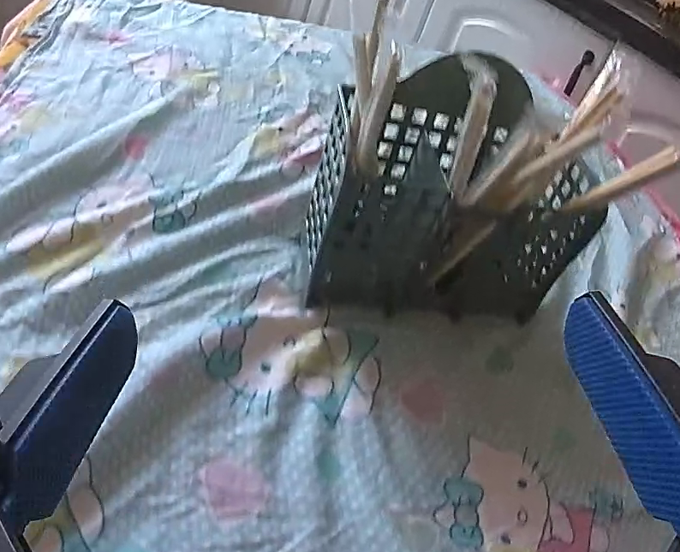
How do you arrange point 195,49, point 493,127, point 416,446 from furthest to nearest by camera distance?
1. point 195,49
2. point 493,127
3. point 416,446

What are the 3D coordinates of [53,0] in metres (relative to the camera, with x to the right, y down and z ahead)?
(-0.351, -0.313, 0.504)

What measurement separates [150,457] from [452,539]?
6.21 inches

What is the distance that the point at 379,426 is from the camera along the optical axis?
29.0cm

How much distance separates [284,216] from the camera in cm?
38.3

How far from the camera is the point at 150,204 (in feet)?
1.144

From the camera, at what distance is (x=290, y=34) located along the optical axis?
62.2 cm

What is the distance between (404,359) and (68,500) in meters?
0.211

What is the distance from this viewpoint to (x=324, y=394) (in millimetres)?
294

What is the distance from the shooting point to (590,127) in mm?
263

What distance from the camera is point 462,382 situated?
1.075 feet

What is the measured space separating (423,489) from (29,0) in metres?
1.521

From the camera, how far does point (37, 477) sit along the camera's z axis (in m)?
0.072

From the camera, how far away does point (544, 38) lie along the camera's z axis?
0.807m

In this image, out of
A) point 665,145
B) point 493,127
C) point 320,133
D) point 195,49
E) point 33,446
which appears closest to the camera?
point 33,446

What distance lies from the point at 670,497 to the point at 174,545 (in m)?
0.210

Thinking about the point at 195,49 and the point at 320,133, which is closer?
the point at 320,133

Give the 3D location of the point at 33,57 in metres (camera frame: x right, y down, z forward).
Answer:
(-0.308, -0.201, 0.428)

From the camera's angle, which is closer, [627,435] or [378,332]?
[627,435]

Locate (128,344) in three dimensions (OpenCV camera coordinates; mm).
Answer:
(-45, 16, 107)

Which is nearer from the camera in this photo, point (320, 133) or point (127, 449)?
point (127, 449)

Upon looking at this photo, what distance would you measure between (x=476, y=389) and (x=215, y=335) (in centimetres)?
16.4
